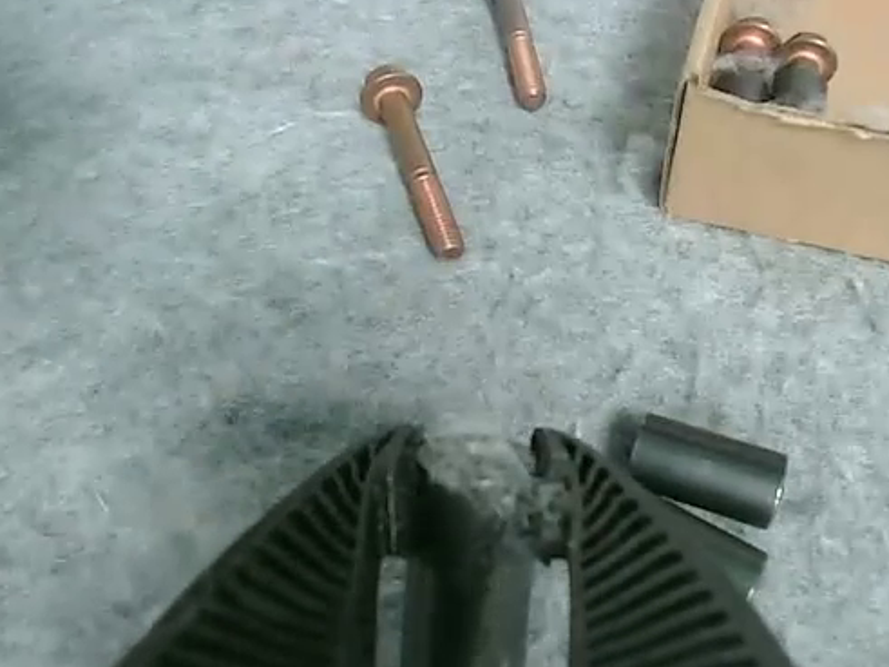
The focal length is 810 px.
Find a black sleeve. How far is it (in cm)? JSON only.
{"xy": [464, 575], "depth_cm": 10.5}
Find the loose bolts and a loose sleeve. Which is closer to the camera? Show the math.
Loose bolts: pixel (415, 160), depth: about 24.6 cm
Loose sleeve: pixel (708, 470), depth: about 17.9 cm
Depths: 17.9 < 24.6
Closer: loose sleeve
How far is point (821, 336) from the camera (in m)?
0.217
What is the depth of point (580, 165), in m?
0.257
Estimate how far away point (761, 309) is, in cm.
22.3
